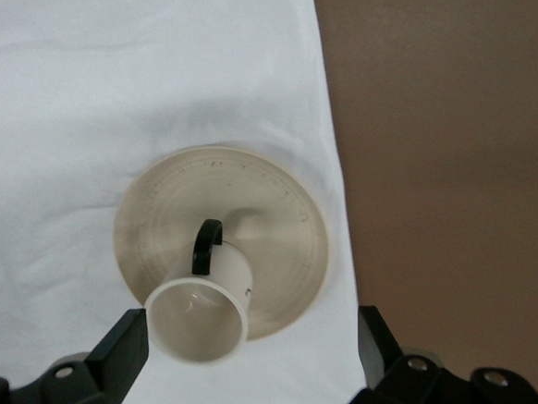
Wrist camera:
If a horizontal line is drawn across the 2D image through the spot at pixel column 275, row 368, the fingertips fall above it.
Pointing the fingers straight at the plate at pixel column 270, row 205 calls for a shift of 0.006m to the right and 0.011m up.
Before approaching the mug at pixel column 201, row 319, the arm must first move 0.075m to the left and 0.126m down.
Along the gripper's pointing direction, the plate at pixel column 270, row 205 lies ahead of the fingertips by 0.221m.
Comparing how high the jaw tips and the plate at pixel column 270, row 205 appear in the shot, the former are lower.
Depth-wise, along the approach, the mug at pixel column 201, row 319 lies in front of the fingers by 0.237m.
